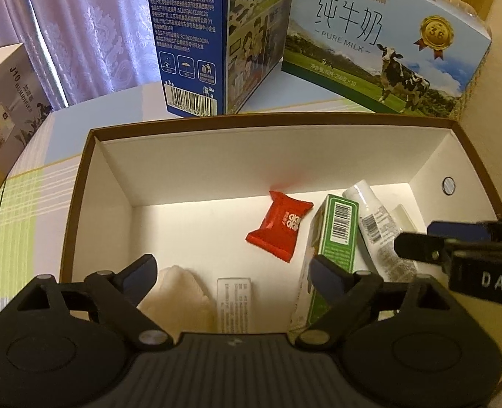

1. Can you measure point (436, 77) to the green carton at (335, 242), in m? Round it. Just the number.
0.28
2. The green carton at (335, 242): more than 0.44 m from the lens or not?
no
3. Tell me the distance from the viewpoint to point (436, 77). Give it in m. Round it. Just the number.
0.28
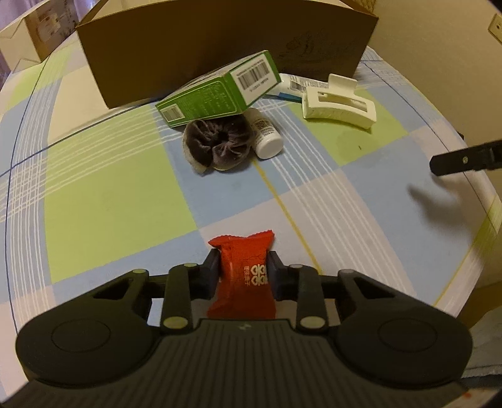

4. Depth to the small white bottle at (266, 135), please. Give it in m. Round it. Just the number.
0.20
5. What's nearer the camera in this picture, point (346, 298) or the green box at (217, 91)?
point (346, 298)
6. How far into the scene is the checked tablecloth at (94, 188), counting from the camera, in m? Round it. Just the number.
0.19
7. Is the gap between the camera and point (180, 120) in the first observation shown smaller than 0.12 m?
no
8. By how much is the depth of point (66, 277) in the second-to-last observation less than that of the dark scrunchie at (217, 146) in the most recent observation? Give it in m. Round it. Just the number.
0.07
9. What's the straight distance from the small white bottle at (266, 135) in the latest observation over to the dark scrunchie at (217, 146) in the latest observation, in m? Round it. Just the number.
0.04
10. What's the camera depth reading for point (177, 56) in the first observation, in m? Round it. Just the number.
0.26
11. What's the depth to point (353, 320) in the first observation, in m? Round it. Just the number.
0.07
